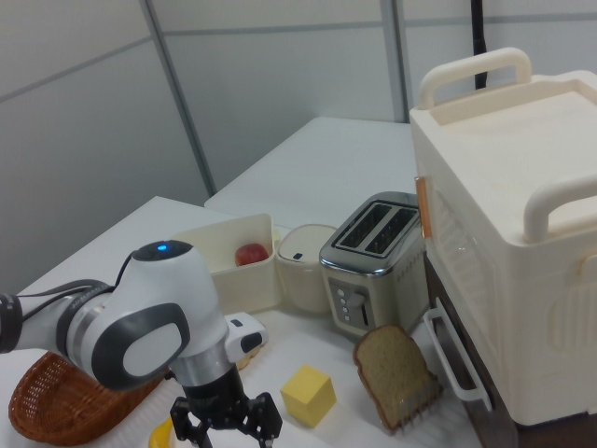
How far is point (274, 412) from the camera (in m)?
0.774
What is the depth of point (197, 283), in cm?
66.2
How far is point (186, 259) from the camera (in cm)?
65.1
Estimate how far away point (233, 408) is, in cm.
75.8
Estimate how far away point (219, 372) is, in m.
0.708
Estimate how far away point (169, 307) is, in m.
0.638
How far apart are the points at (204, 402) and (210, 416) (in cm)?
5.1
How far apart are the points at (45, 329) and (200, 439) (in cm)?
27.5
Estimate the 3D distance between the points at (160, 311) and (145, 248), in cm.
8.3
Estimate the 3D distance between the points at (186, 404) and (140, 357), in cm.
20.7
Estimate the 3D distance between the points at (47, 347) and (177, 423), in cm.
22.0
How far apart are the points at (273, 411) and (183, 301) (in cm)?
22.8
